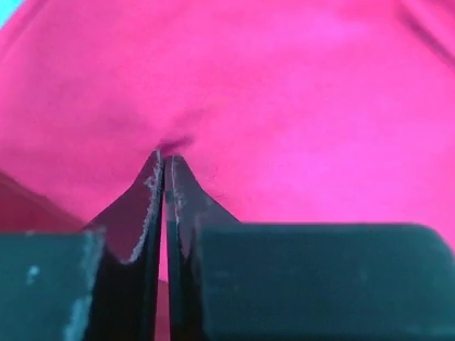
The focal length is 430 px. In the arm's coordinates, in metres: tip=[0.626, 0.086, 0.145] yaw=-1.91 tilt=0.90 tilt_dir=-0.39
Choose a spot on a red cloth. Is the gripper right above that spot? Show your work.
Red cloth: pixel (260, 15)
Spot straight below the gripper: (164, 157)
Error right in the image ~ 0.040 m
Error up in the image ~ 0.058 m
Image right, in the arm's axes = (cos(yaw), sin(yaw)) = (cos(-1.91), sin(-1.91)) = (-0.333, -0.943)
Image up, in the arm's axes = (-sin(yaw), cos(yaw)) = (0.943, -0.333)
Move = error right * image right + error up * image up = 0.040 * (-0.333, -0.943) + 0.058 * (0.943, -0.333) = (0.041, -0.057) m
Goal = tip + move = (0.626, 0.086) + (0.041, -0.057) = (0.667, 0.029) m
Distance to move = sqrt(0.041**2 + (-0.057)**2) = 0.070 m
Lined up (within 0.02 m)? 0.070 >= 0.02, so no
